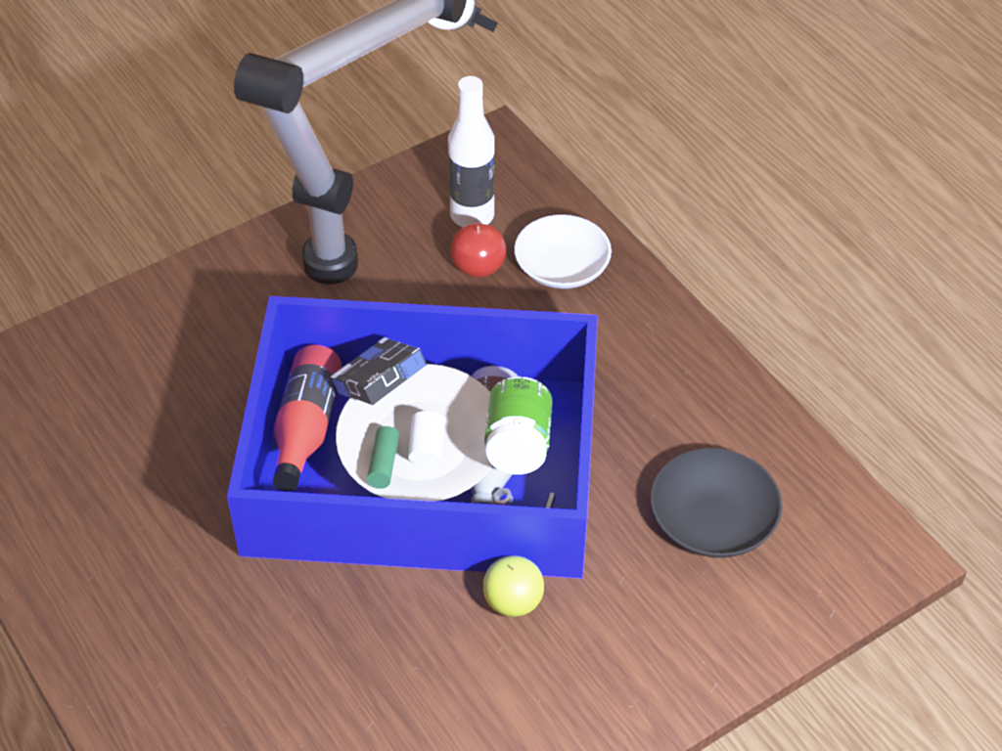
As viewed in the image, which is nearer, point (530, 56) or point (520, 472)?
point (520, 472)

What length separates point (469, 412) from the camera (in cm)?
209.1

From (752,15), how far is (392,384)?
6.630ft

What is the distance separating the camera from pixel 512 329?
2133mm

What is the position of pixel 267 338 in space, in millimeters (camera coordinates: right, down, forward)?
(-279, -44, 2094)

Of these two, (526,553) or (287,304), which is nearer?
(526,553)

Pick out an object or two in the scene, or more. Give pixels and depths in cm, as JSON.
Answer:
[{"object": "plate", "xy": [398, 412], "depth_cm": 209.9}, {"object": "bottle", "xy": [303, 412], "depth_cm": 205.5}]

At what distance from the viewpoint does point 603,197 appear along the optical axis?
344.1cm

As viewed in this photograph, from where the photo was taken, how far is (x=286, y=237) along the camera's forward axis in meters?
2.365

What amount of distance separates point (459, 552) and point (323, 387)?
0.893ft

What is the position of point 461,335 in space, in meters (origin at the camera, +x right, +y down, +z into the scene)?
(-0.049, -0.049, 2.150)

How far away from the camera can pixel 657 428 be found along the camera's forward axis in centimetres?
216.1

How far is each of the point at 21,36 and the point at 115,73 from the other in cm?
24.9

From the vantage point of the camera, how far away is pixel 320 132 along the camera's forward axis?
3555mm

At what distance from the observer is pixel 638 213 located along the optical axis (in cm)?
341.2

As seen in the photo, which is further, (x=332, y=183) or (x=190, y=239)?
(x=190, y=239)

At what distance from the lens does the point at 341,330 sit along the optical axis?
2.158 meters

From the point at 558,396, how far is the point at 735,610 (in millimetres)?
366
